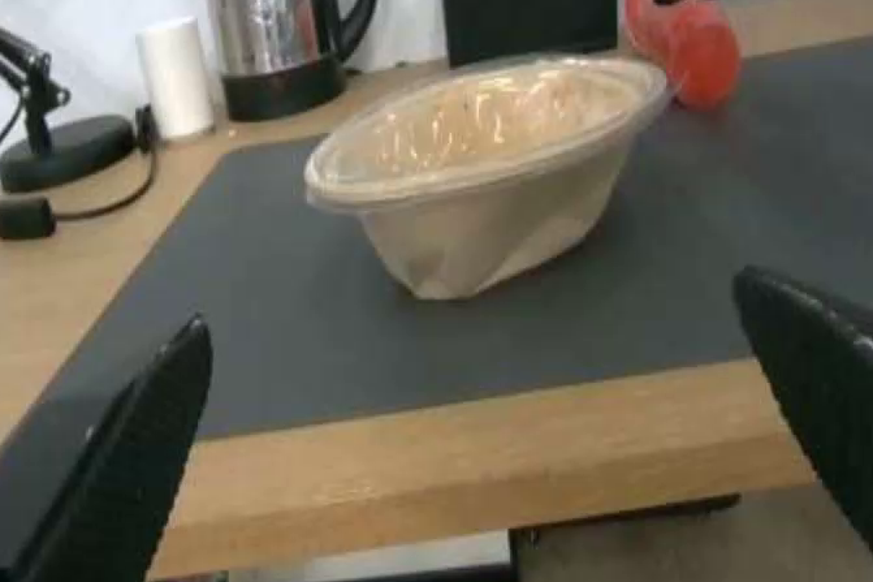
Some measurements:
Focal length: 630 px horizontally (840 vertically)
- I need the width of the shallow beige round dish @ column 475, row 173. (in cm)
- 16.6 cm.
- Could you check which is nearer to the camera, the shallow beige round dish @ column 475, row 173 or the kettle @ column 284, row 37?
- The shallow beige round dish.
